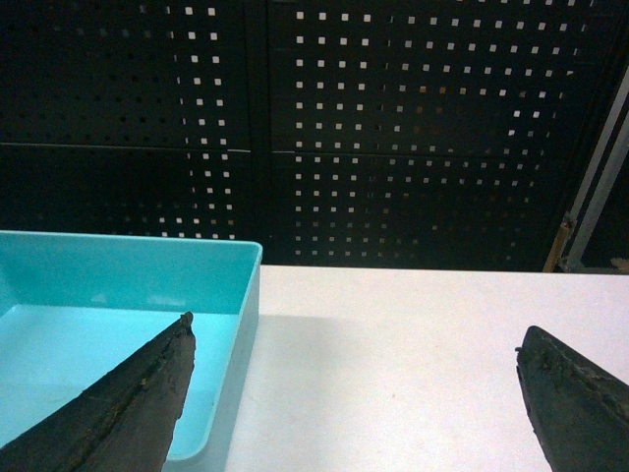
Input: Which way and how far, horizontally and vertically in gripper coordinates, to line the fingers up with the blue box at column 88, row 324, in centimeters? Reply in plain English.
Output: The in-plane displacement from the gripper axis to the blue box at column 88, row 324 amounts to 28.0 cm left and 23.4 cm down.
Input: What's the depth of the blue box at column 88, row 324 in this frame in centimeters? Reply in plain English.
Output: The z-distance from the camera to the blue box at column 88, row 324 is 44.6 cm.
